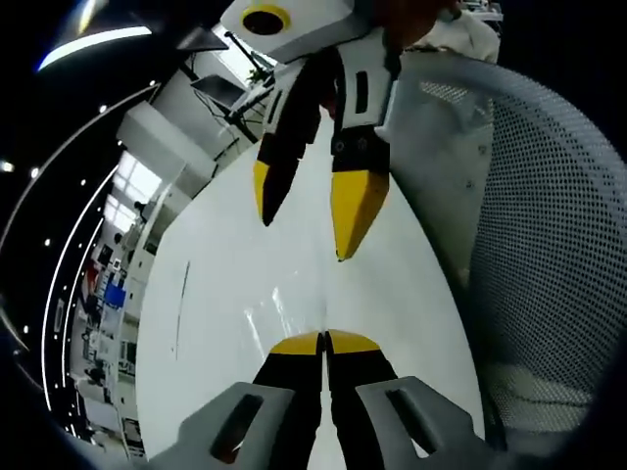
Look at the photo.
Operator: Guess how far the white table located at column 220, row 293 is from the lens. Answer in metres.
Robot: 0.369 metres.
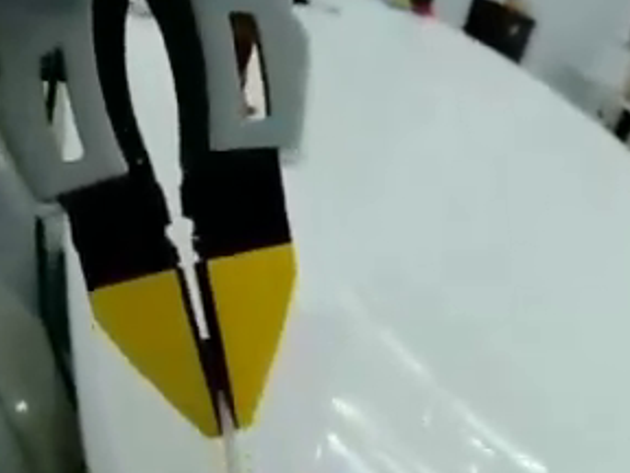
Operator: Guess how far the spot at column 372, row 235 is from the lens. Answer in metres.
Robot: 0.351 metres.
